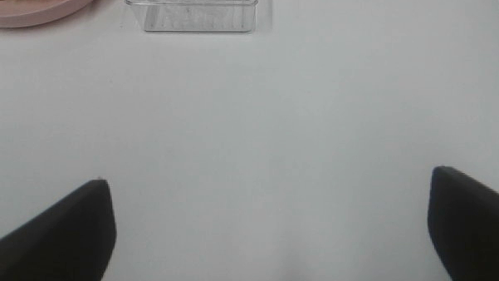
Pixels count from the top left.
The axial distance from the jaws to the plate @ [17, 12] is 35.9 cm.
